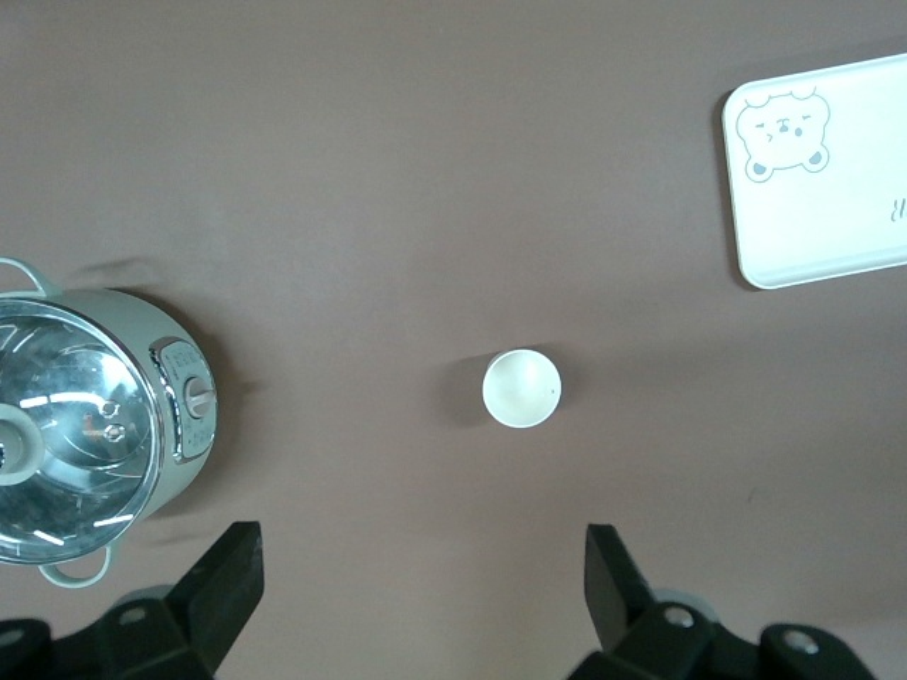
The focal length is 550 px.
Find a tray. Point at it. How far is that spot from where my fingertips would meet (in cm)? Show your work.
Where the fingertips would meet: at (423, 553), depth ≈ 16.4 cm
Tray: at (817, 138), depth ≈ 59.2 cm
Forward = object depth - fingertip depth = 59.2 - 16.4 = 42.8 cm
Right of the fingertips ≈ 40.1 cm
Down from the fingertips ≈ -28.9 cm
Straight-line distance = √(forward² + right² + down²) = √(42.8² + 40.1² + (-28.9)²) = 65.4 cm
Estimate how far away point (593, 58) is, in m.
0.58
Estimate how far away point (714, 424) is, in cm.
63.3
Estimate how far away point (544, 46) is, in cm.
57.7
